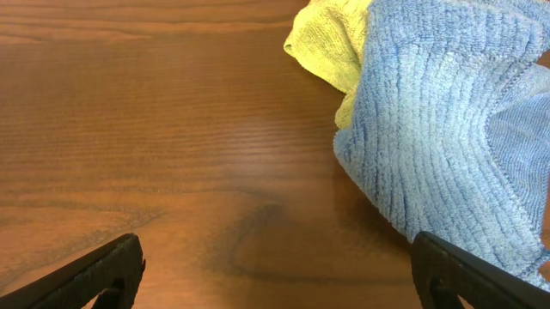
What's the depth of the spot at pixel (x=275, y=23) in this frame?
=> The camera is 287 mm from the spot at pixel (x=275, y=23).
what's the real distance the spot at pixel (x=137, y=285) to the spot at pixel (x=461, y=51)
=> roughly 198 mm
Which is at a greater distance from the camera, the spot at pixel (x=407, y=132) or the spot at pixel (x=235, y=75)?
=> The spot at pixel (x=235, y=75) is more distant.
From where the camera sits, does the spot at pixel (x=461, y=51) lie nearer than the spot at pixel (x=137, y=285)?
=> No
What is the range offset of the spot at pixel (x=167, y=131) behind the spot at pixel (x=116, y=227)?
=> 37 mm.
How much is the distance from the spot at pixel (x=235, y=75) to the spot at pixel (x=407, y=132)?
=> 153 mm or so.
